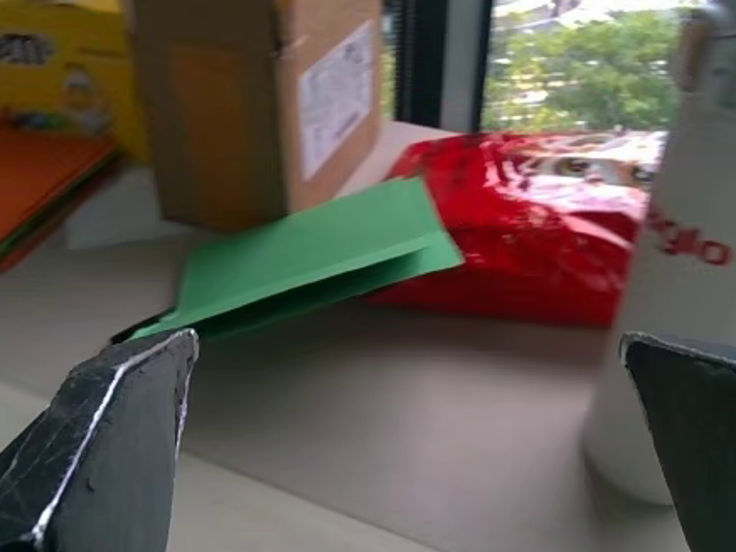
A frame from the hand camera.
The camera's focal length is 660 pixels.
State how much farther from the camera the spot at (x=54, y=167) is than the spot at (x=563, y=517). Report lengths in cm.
22
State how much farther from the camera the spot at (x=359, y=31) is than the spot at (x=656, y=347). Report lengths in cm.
37
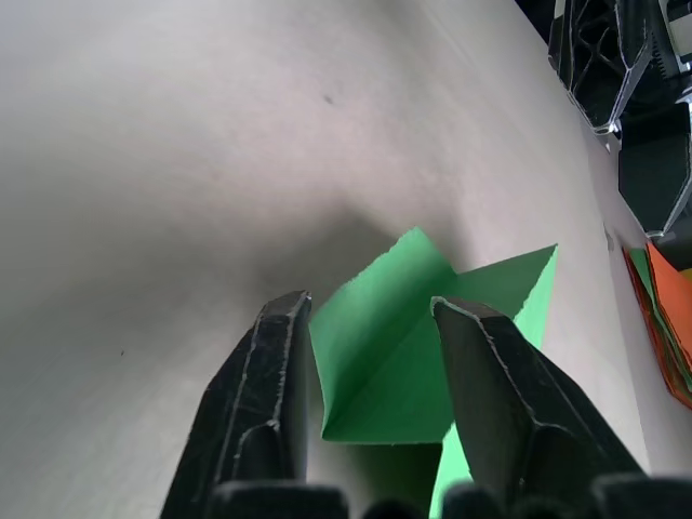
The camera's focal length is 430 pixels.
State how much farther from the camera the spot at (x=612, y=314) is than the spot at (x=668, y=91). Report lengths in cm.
19
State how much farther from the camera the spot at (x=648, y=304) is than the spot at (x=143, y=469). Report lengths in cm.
35
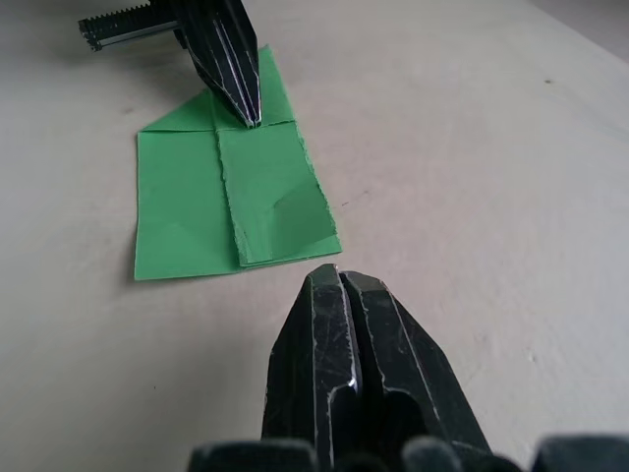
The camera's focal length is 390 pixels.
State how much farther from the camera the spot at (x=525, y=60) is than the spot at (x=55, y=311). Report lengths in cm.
10
